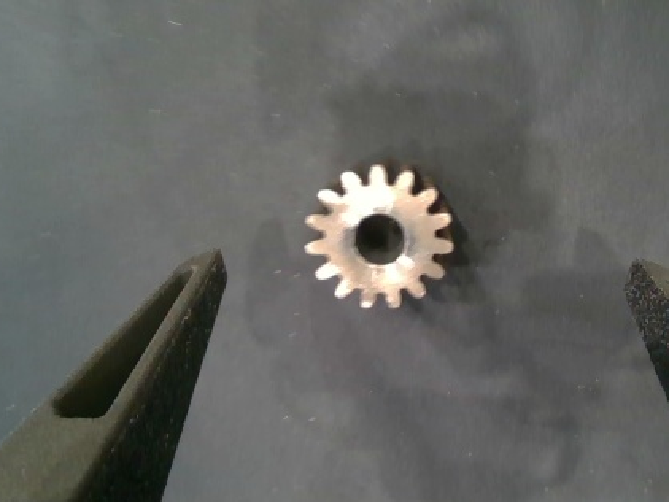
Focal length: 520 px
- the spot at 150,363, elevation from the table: 0.096 meters
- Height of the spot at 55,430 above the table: 0.112 meters
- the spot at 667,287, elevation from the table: 0.066 meters
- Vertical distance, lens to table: 0.172 meters
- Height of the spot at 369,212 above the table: 0.023 meters
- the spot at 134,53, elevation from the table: 0.000 meters
